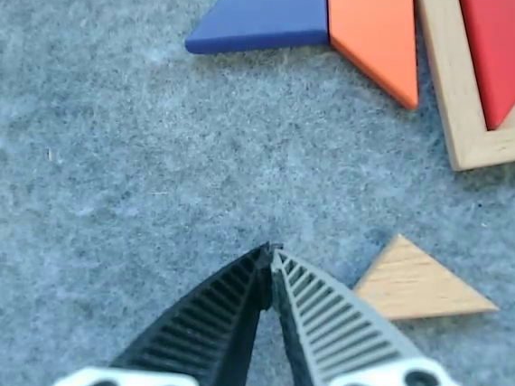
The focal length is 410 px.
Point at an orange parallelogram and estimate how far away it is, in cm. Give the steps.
Position in the image: (372, 31)
Edge pixels: (333, 45), (414, 41)
Size in pixels = sqrt((414 - 333)^2 + (45 - 41)^2) = 81 px
True size: about 2.3 cm
Depth = focal length * true size / size in pixels = 410 * 2.3 / 81 = 11.6 cm
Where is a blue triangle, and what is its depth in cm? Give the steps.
Position in the image: (264, 13)
Edge pixels: (202, 18), (326, 8)
Size in pixels = sqrt((326 - 202)^2 + (18 - 8)^2) = 124 px
True size: about 3.9 cm
Depth = focal length * true size / size in pixels = 410 * 3.9 / 124 = 12.9 cm
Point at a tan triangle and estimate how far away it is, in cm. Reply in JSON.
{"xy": [407, 284], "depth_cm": 11.5}
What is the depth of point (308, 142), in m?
0.128
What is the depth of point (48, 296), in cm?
13.7
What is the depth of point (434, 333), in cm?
12.0
